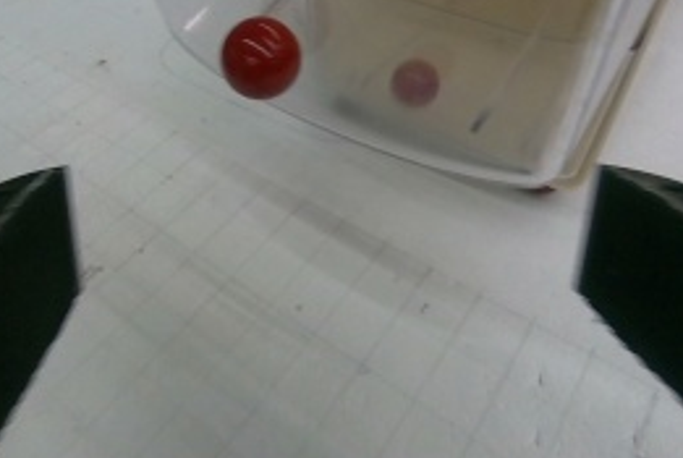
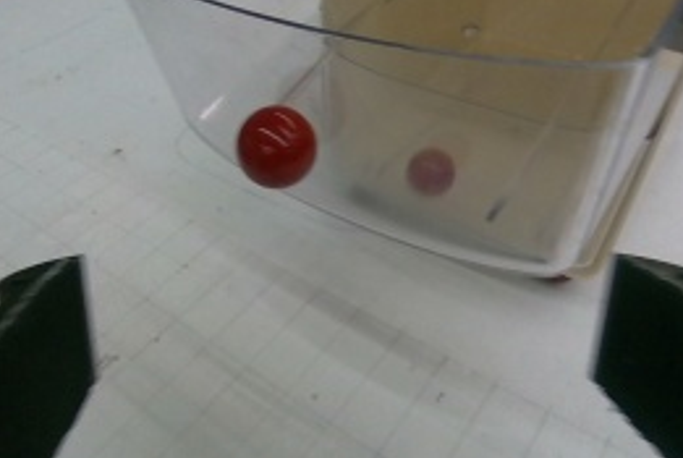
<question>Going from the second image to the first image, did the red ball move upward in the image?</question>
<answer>Yes.</answer>
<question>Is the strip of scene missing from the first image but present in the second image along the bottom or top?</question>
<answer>Top.</answer>
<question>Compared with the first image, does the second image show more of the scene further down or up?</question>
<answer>Up.</answer>
